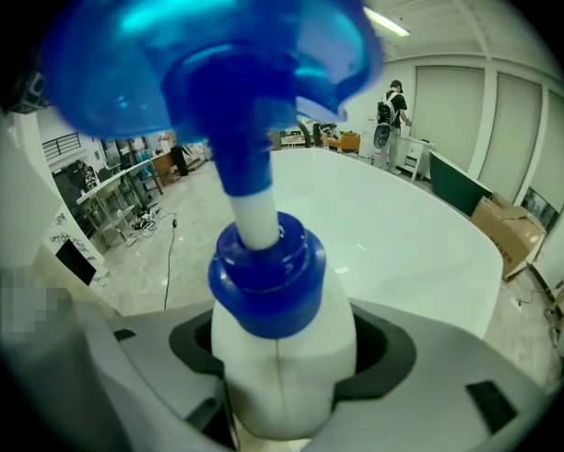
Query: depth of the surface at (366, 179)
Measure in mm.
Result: about 726 millimetres
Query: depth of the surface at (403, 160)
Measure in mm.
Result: about 2080 millimetres
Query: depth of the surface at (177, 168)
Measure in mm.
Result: about 3210 millimetres
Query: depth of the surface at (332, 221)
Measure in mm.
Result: about 1006 millimetres
